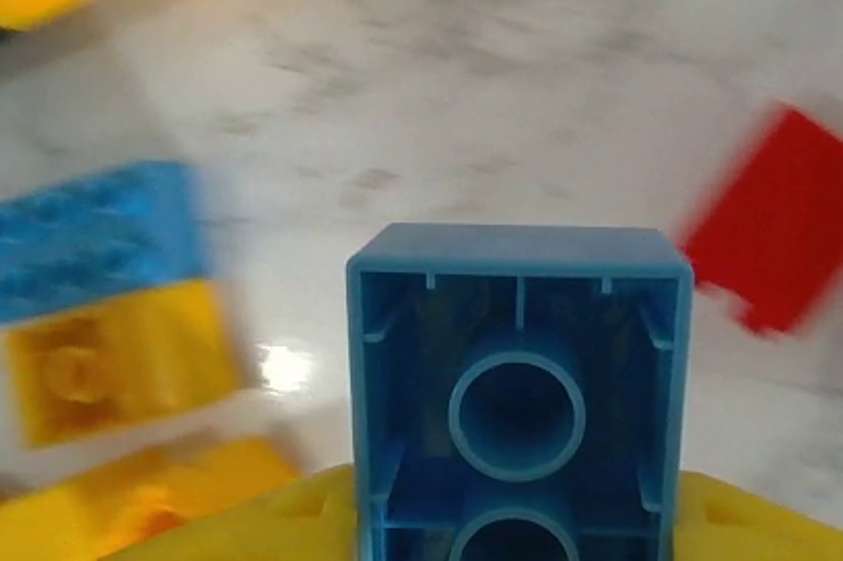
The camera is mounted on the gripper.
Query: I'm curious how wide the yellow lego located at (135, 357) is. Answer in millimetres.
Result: 31 mm
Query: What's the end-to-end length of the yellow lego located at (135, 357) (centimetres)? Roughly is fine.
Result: 5 cm
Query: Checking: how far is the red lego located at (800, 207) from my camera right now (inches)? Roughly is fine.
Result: 6 in
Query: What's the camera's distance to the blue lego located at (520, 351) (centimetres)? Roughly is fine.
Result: 8 cm
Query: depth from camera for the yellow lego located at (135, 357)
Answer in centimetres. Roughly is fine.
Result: 20 cm
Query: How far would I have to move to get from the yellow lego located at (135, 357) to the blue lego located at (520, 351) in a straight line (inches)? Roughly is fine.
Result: 6 in
